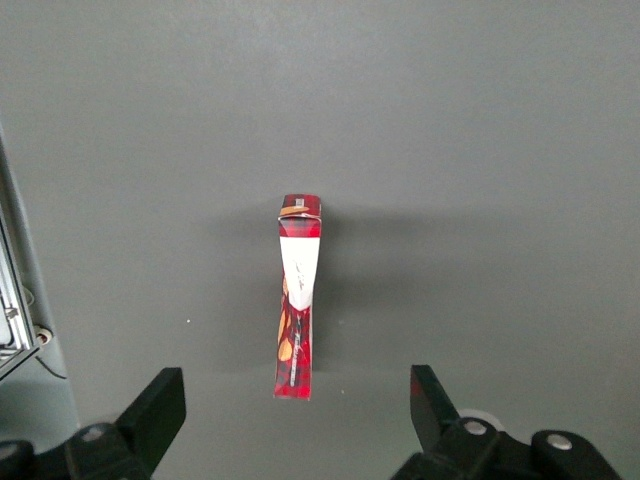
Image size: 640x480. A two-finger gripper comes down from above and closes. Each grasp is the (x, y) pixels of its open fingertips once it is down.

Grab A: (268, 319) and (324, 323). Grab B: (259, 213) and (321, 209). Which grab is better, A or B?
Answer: A

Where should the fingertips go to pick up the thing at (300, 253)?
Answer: [[272, 304], [322, 306]]

